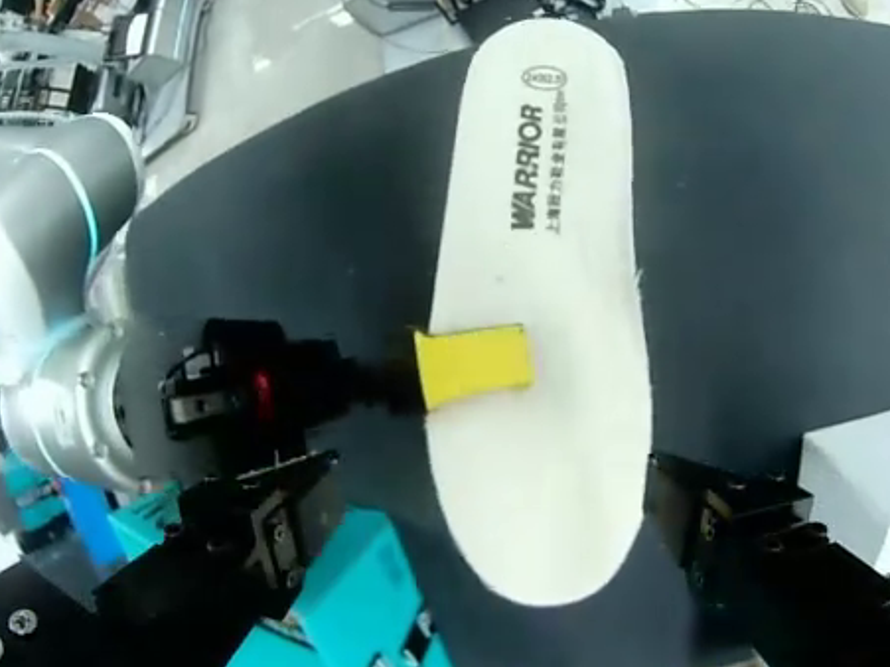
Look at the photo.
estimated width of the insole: 74mm
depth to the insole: 146mm
